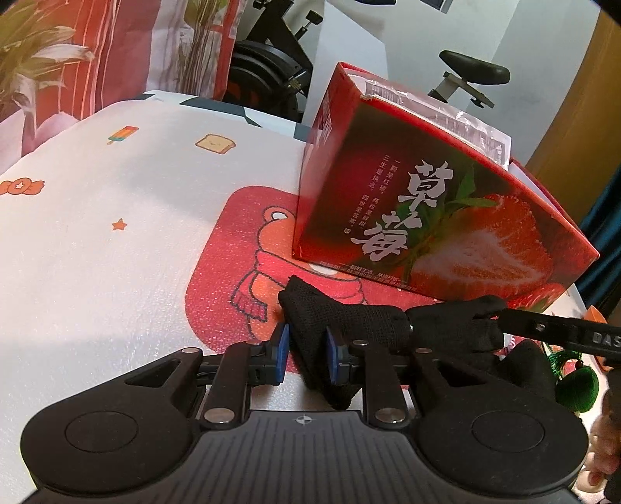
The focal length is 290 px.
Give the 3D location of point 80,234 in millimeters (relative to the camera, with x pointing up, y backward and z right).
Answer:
(19, -168, -165)

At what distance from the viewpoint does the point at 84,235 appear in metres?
0.168

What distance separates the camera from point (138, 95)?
37.3cm

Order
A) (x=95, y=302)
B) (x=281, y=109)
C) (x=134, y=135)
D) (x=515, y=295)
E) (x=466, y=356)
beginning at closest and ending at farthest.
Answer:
(x=95, y=302)
(x=466, y=356)
(x=515, y=295)
(x=134, y=135)
(x=281, y=109)

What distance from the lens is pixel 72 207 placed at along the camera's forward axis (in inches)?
7.06

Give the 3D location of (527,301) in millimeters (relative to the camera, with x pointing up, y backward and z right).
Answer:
(-44, -242, 242)

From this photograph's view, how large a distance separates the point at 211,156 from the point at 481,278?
0.974ft

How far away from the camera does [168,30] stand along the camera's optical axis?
346 millimetres

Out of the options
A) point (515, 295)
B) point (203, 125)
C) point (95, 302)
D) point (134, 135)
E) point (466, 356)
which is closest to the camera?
point (95, 302)

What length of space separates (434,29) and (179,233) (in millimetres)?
1249

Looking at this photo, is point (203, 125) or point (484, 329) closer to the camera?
point (484, 329)

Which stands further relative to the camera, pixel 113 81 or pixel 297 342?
pixel 113 81

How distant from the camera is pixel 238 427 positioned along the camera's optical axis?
5.6 centimetres

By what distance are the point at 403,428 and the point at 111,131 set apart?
389 millimetres

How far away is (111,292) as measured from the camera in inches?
5.94

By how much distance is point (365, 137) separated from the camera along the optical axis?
15.1cm

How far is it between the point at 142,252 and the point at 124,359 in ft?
0.262

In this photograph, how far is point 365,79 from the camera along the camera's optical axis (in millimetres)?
288

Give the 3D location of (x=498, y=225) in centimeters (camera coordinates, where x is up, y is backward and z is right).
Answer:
(2.6, -18.1, 14.8)

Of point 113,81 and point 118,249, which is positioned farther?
point 113,81

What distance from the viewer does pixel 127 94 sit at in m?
0.348

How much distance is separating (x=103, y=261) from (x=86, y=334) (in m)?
0.056

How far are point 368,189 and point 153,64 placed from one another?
0.469 metres
